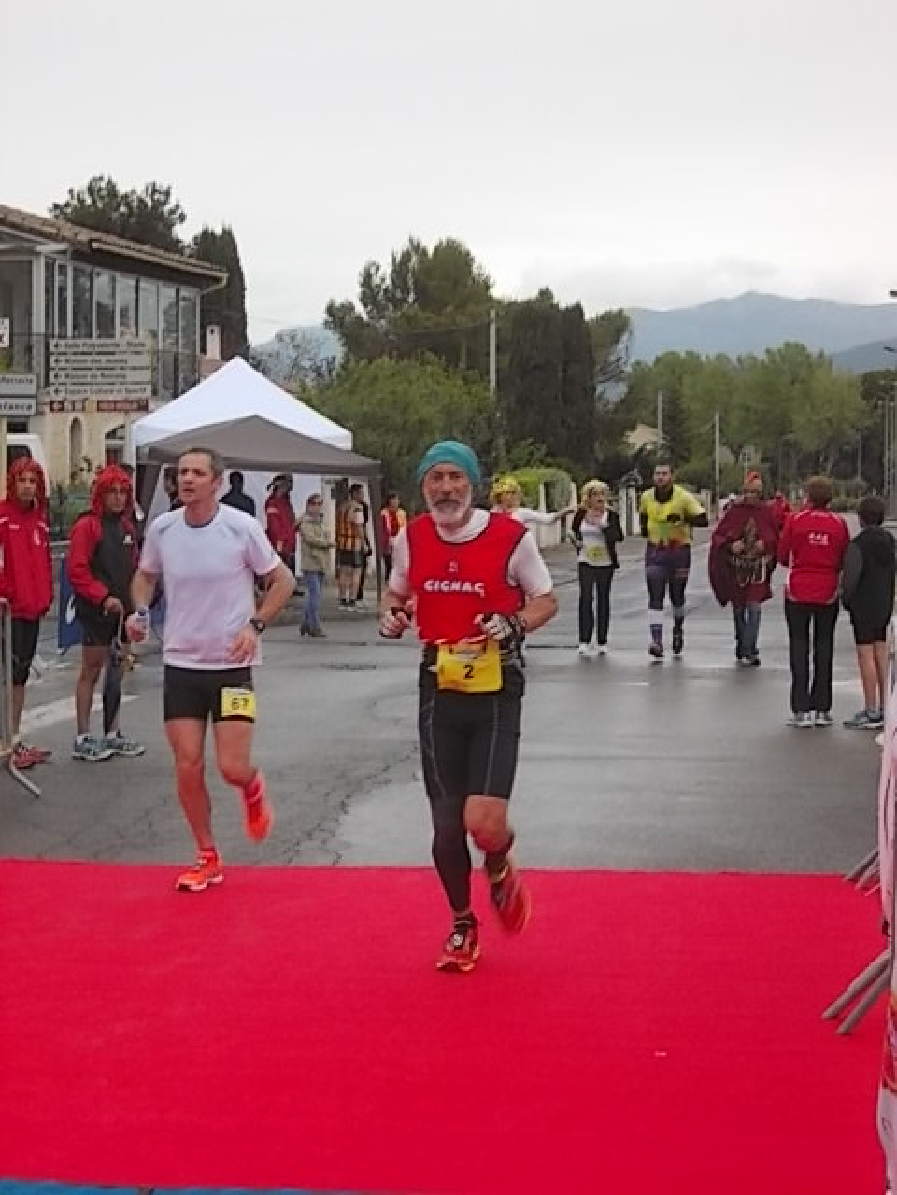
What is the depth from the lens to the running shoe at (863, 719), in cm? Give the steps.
Opposite edges: (843, 721), (883, 724)
Real size across the view ≈ 26.1 cm
Size in the image = √((883 − 843)² + (724 − 721)²) = 40 px
Focal length ≈ 2460 px
Depth = focal length × real size / size in the image = 2460 × 26.1 / 40 = 1605.2 cm
